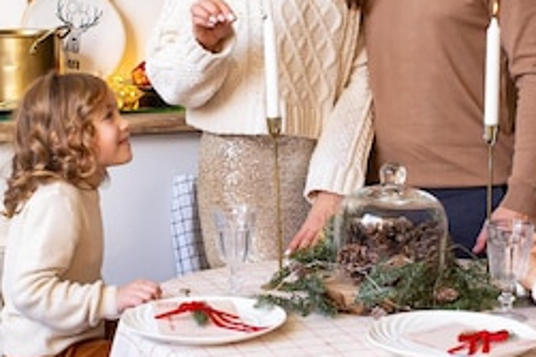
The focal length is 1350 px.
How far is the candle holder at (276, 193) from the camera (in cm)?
202.7
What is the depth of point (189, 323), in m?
1.930
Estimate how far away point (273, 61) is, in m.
2.025
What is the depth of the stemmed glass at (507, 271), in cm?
199.3
